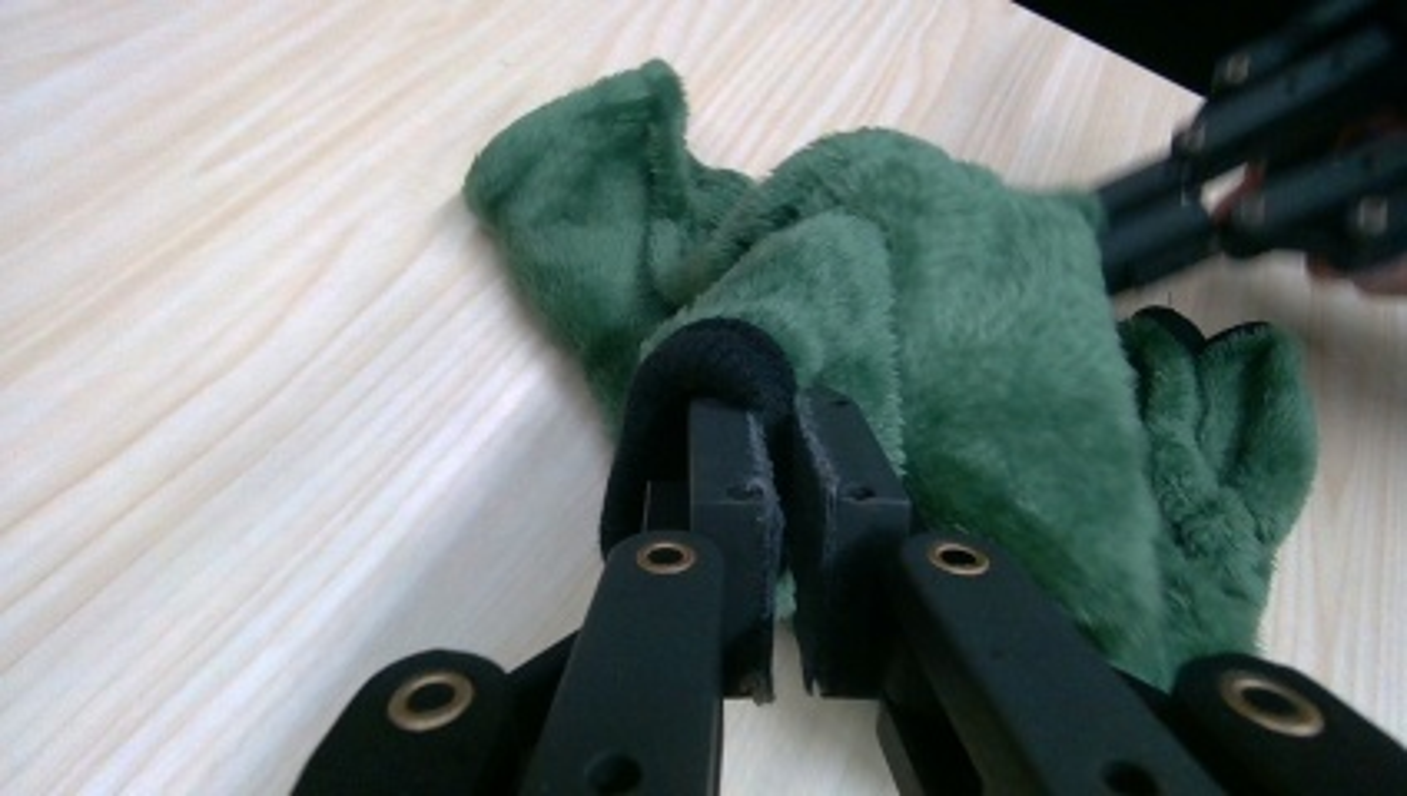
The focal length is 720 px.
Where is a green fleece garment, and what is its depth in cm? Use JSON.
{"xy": [1096, 439], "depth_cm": 11.1}
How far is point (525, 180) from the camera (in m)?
0.21
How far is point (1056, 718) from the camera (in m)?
0.05
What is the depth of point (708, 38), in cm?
29.3
